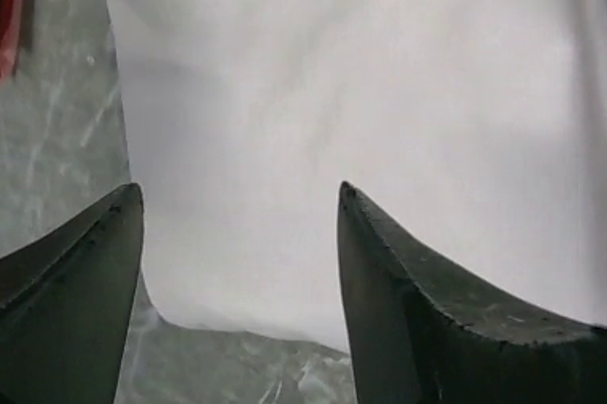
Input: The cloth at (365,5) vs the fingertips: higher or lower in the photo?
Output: higher
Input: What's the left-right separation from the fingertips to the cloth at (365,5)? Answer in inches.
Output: right by 1.7 inches
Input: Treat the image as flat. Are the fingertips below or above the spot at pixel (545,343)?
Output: above
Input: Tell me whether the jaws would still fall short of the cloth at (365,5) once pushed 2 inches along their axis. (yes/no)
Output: yes
